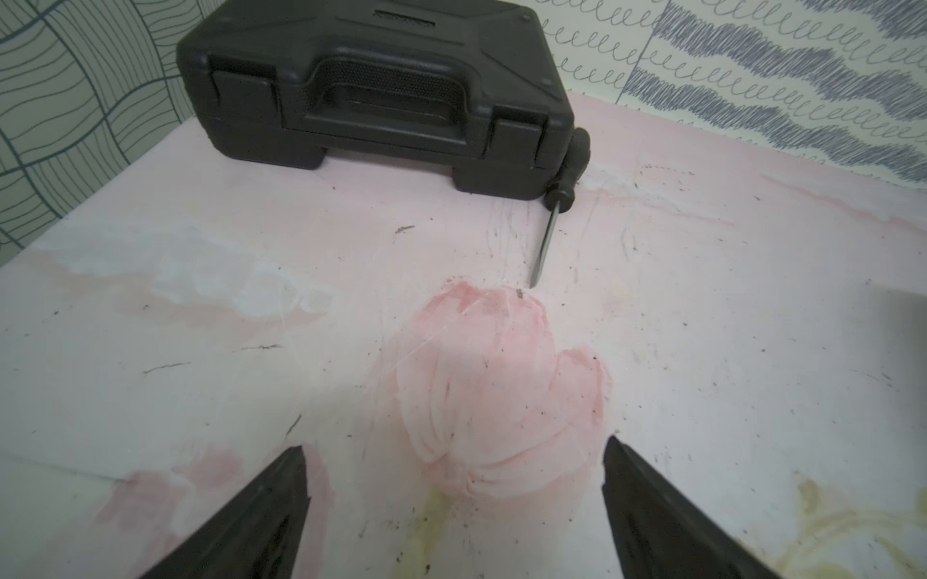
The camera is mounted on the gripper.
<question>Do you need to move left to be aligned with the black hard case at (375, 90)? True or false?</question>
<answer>true</answer>
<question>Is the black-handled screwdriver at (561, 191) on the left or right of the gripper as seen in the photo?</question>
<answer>right</answer>
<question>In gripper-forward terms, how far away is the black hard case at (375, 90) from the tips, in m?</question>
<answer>0.173 m</answer>
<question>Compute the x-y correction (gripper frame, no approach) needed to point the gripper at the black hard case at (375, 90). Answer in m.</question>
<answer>left: 0.051 m; up: 0.096 m</answer>
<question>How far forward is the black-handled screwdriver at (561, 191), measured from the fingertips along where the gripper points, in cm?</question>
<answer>17.1 cm</answer>
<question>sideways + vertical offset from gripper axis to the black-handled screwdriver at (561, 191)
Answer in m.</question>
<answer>right: 0.075 m; up: 0.037 m</answer>
